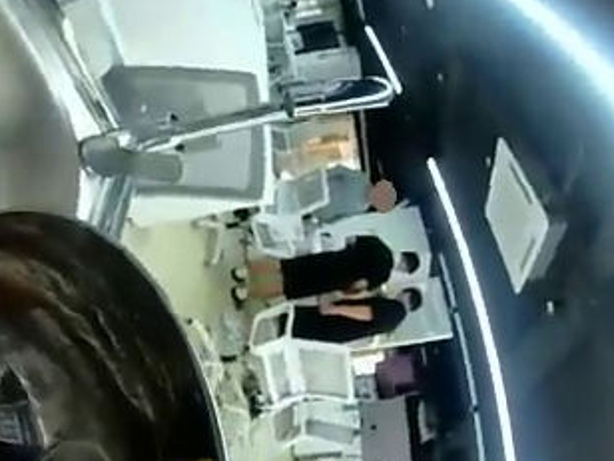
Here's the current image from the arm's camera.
Input: Along the optical axis, what's the offset from point (210, 70) to point (266, 276)?
Output: about 2.64m
Input: Along the optical axis, what's the offset from the bowl @ (10, 438) to point (190, 214)?
Output: about 1.87m
Input: Along the optical axis, what's the offset from point (118, 168) to point (166, 228)?
Output: about 2.09m
Input: Along the optical axis, what's the offset from point (300, 430) to point (288, 146)?
Output: about 1.56m
Input: How far from the bowl @ (10, 438) is point (166, 228)?
Output: about 2.44m
Input: Estimate the distance that separates point (118, 168) and point (210, 70).
Output: about 0.71m
